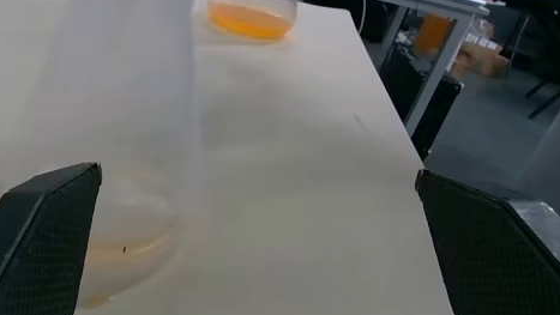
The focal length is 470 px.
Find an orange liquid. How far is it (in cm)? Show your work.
Position in the image: (241, 19)
Endpoints: (208, 13), (288, 30)
Apparent span = √((288 - 208)² + (30 - 13)²) = 82 px
Physical span ≈ 9.4 cm
Distance from the camera = focal length · physical span / apparent span = 470 · 9.4 / 82 = 53.9 cm
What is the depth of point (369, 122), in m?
0.403
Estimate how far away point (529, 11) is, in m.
0.341
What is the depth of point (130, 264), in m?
0.217
